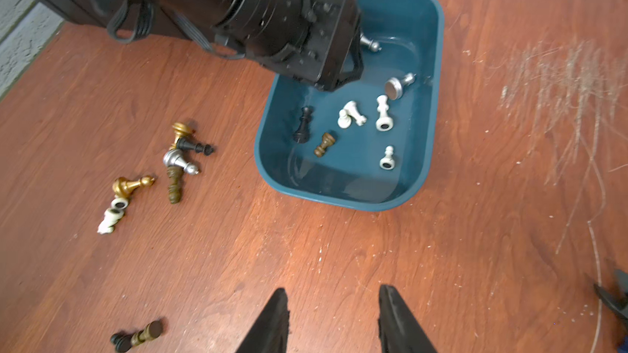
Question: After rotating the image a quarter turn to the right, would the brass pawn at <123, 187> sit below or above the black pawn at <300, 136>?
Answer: Above.

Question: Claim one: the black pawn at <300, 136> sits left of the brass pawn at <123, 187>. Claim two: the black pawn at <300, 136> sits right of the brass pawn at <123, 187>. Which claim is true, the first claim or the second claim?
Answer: The second claim.

